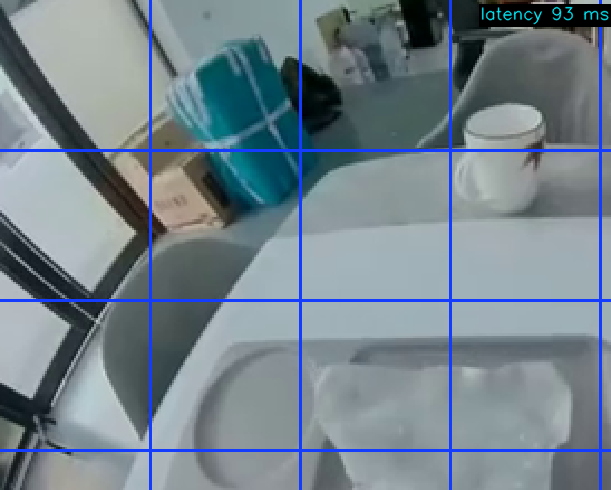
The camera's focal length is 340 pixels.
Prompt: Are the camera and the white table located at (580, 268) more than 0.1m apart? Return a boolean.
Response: true

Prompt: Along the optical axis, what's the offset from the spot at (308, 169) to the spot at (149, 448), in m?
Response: -1.91m

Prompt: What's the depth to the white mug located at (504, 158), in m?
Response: 0.26m

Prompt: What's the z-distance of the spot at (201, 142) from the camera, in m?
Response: 2.08m

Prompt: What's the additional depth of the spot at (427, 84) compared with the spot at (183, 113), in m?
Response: 0.91m

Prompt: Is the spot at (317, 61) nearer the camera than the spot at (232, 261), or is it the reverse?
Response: the spot at (232, 261)

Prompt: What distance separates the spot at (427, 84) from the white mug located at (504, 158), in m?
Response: 3.04m

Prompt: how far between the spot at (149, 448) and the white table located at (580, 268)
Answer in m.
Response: 0.45m

